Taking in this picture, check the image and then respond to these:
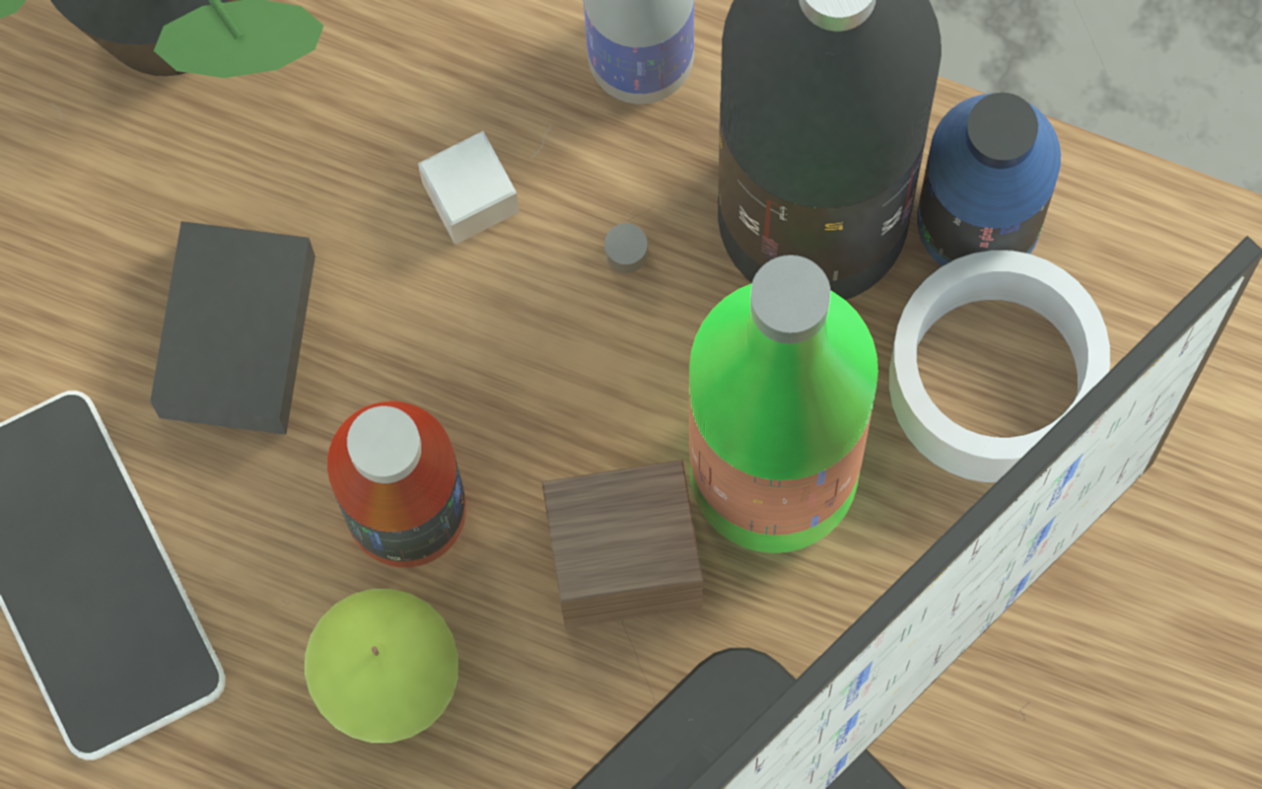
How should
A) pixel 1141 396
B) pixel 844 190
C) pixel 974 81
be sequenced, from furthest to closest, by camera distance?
pixel 974 81, pixel 844 190, pixel 1141 396

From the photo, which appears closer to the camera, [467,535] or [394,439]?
[394,439]

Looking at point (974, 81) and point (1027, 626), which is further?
point (974, 81)

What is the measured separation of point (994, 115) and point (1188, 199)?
171 millimetres

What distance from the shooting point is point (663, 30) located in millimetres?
1690

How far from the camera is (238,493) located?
174.0 cm

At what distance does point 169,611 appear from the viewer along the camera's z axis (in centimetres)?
171.9

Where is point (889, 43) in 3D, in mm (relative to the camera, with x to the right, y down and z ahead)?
(101, -136, 1502)

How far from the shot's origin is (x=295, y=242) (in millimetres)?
1735

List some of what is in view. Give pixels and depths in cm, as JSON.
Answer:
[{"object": "phone", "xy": [94, 585], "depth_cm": 172.2}, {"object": "cube", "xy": [468, 187], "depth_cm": 173.8}]

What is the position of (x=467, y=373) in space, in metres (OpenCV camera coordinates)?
(-0.074, -0.010, 1.752)

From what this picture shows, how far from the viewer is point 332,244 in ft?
5.80

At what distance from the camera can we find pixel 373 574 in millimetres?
1730

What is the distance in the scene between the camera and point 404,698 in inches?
65.37

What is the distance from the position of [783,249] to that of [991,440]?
125mm

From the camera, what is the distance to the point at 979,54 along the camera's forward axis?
2702mm

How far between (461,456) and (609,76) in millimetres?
185

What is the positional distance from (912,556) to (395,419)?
0.26 metres
